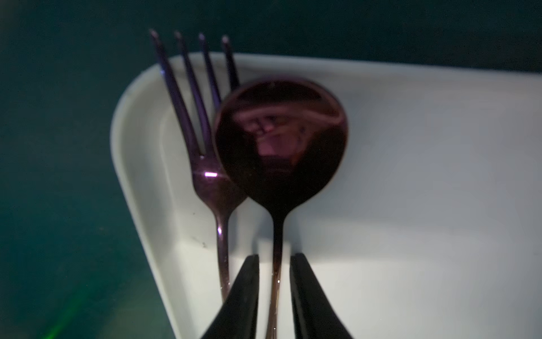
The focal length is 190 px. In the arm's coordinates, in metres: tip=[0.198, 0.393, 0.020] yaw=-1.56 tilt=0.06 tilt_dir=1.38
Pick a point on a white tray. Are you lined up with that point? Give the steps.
White tray: at (418, 234)
Where the gripper would land: (280, 271)
Error right in the picture ≈ 0.063 m
Error up in the picture ≈ 0.021 m
Picture right, in the arm's axes = (cos(yaw), sin(yaw)) = (cos(-1.56), sin(-1.56)) = (0.011, -1.000)
Picture up, in the arm's axes = (-sin(yaw), cos(yaw)) = (1.000, 0.011)
Move = error right × picture right + error up × picture up = 0.063 × (0.011, -1.000) + 0.021 × (1.000, 0.011) = (0.022, -0.063) m
Target = tip + move = (0.198, 0.393) + (0.022, -0.063) = (0.220, 0.330) m
Distance to move = √(0.022² + (-0.063)²) = 0.067 m
Lined up (within 0.02 m)? 0.067 ≥ 0.02, so no
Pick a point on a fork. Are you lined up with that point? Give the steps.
Fork: at (219, 193)
Where the gripper would land: (280, 271)
Error right in the picture ≈ -0.026 m
Error up in the picture ≈ 0.045 m
Picture right, in the arm's axes = (cos(yaw), sin(yaw)) = (cos(-1.56), sin(-1.56)) = (0.011, -1.000)
Picture up, in the arm's axes = (-sin(yaw), cos(yaw)) = (1.000, 0.011)
Move = error right × picture right + error up × picture up = -0.026 × (0.011, -1.000) + 0.045 × (1.000, 0.011) = (0.045, 0.026) m
Target = tip + move = (0.198, 0.393) + (0.045, 0.026) = (0.243, 0.419) m
Distance to move = √(0.045² + 0.026²) = 0.052 m
Lined up (within 0.02 m)? 0.052 ≥ 0.02, so no
